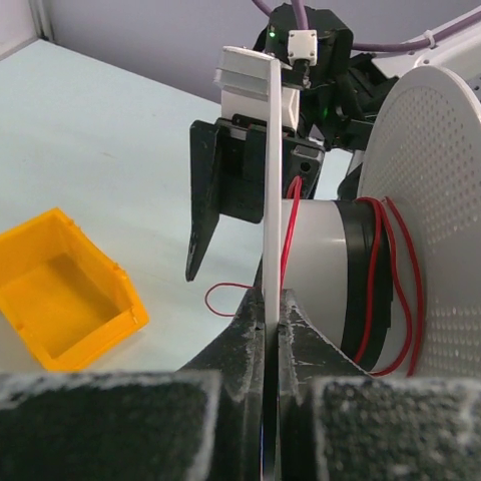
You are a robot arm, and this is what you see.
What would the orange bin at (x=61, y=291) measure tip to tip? 180 millimetres
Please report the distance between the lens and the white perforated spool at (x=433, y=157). 157 millimetres
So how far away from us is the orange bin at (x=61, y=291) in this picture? 546 millimetres
